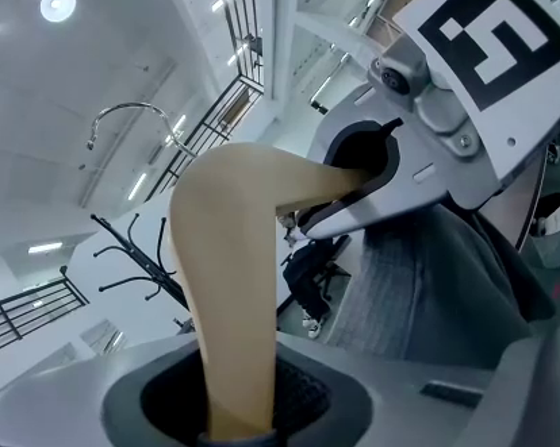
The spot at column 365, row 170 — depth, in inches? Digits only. 6.0
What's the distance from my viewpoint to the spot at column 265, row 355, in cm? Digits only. 7.3
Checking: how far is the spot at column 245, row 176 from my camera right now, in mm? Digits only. 103
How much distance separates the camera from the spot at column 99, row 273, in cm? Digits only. 266.4
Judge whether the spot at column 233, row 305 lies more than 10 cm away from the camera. no
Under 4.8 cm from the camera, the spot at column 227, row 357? no
